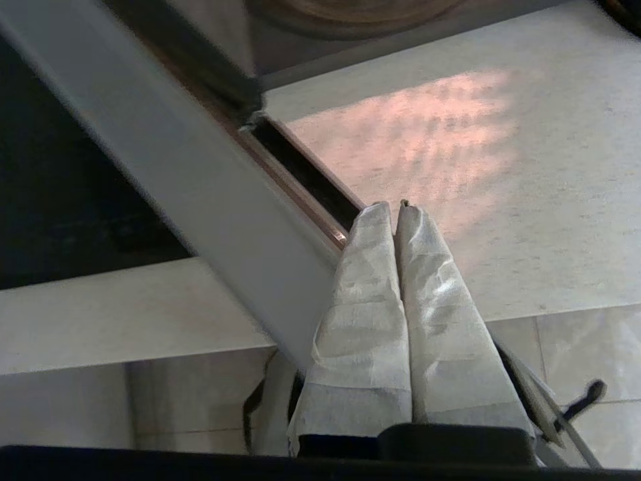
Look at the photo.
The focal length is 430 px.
How far away from the viewer does the spot at pixel x=58, y=230 sit in cm? Round it.
51 centimeters
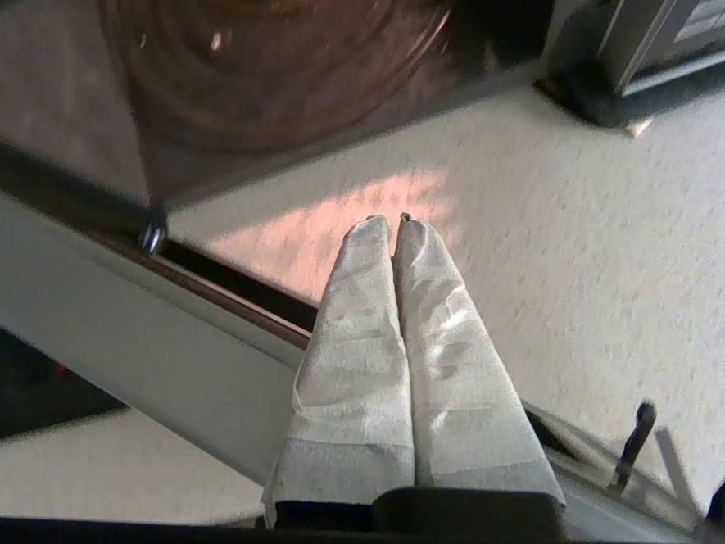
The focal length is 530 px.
How far away from the viewer does the spot at pixel x=598, y=129 sit in cm? Round it.
39 centimeters
